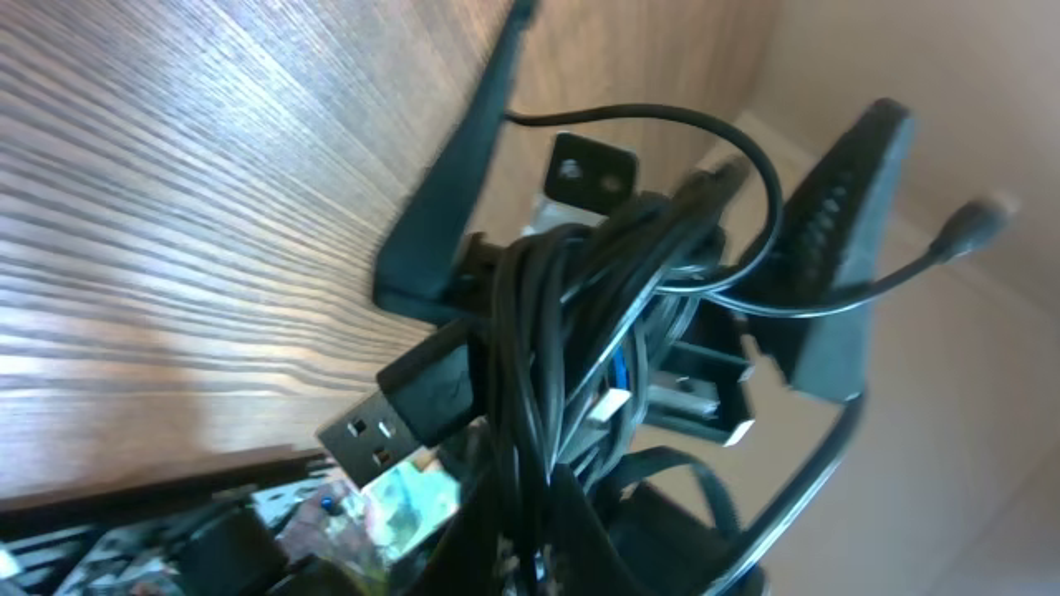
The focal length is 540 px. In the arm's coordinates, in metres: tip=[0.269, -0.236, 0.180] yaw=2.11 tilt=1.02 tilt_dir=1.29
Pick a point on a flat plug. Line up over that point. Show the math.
Flat plug: at (373, 434)
Going straight down, the gripper lands: above the picture
Gap right in the picture: about -0.014 m
Gap up in the picture: about -0.041 m
Picture right, in the arm's axes = (cos(yaw), sin(yaw)) = (cos(2.11), sin(2.11)) = (-0.513, 0.858)
Picture up, in the arm's axes = (-sin(yaw), cos(yaw)) = (-0.858, -0.513)
Move = gap right * picture right + gap up * picture up = -0.014 * (-0.513, 0.858) + (-0.041) * (-0.858, -0.513) = (0.042, 0.009) m
Goal = tip + move = (0.269, -0.236) + (0.042, 0.009) = (0.311, -0.227) m
Length of the move = sqrt(0.042^2 + 0.009^2) = 0.043 m
Lined up to begin with (within 0.02 m)? 0.043 >= 0.02, so no
